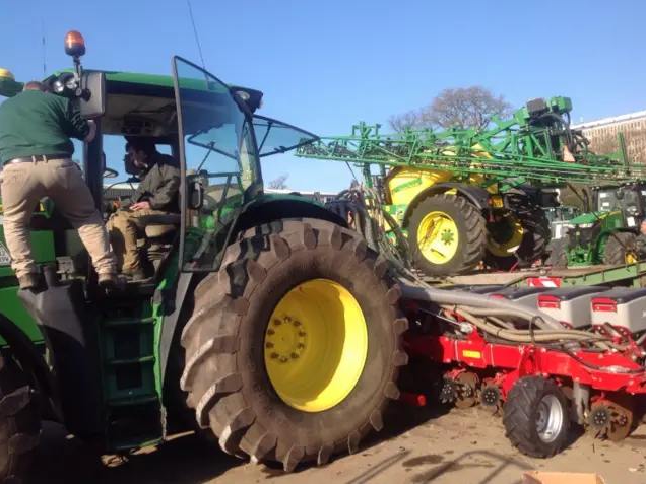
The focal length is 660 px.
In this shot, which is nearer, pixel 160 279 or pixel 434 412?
pixel 160 279

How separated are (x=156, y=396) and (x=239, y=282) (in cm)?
78

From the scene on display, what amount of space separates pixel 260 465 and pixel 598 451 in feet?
6.78

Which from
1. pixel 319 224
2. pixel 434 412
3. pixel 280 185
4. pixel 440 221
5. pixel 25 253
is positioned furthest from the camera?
pixel 280 185

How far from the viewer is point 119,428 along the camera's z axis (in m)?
3.61

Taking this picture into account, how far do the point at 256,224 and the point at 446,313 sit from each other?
1.59 metres

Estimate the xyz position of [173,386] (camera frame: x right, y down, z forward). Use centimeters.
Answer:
(-86, 83, 378)

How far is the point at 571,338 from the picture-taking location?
4.24 metres

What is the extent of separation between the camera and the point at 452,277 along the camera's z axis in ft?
26.0

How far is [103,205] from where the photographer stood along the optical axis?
3994 millimetres

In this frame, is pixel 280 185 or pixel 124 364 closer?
pixel 124 364

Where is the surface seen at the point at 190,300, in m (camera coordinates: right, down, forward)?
(-0.77, 0.34, 3.78)

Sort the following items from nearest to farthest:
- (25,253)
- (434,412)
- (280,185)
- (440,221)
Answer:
(25,253) → (434,412) → (440,221) → (280,185)

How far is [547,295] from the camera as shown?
4.83m

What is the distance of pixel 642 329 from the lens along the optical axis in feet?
14.8

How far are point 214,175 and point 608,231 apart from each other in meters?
8.41

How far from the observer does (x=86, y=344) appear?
3.52 metres

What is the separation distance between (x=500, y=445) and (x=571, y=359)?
0.71m

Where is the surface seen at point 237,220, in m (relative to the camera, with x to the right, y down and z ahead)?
(-0.54, -0.13, 4.15)

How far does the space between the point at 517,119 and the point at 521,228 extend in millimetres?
1901

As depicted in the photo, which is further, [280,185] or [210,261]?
[280,185]

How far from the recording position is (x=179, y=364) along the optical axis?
3700 millimetres

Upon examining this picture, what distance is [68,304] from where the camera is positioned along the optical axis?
11.4 ft
